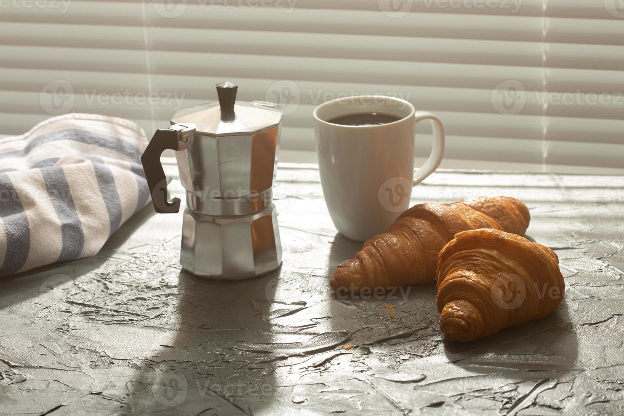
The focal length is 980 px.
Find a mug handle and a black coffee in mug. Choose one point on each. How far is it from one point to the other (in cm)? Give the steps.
Mug handle: at (436, 147), depth ~ 80.0 cm
Black coffee in mug: at (364, 119), depth ~ 76.6 cm
Offset in the image plane ~ 6.4 cm
Depth offset = 80.0 - 76.6 = 3.4 cm
Distance = sqrt(offset in the image plane**2 + depth offset**2) = sqrt(6.4**2 + 3.4**2) = 7.2 cm
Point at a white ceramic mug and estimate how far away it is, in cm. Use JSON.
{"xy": [370, 163], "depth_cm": 74.2}
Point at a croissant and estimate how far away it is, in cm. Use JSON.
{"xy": [425, 241], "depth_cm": 70.8}
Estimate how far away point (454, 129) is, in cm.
98.5
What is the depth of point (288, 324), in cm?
67.4
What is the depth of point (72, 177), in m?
0.78
